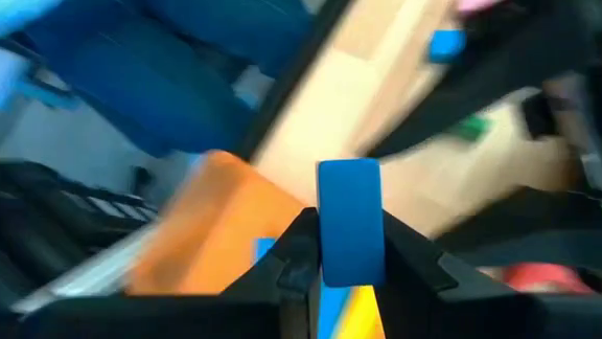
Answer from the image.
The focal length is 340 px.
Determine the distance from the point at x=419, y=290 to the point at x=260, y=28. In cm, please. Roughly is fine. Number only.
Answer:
75
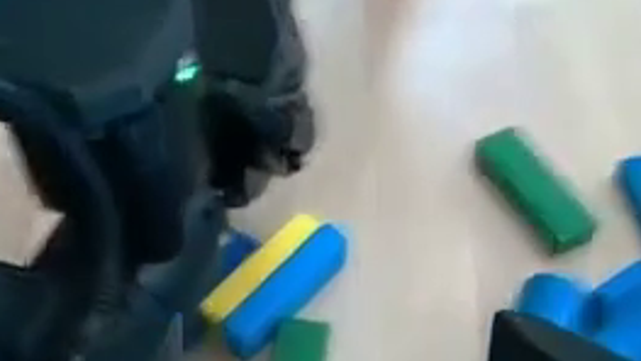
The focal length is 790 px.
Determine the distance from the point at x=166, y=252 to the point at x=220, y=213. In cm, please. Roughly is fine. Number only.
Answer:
3
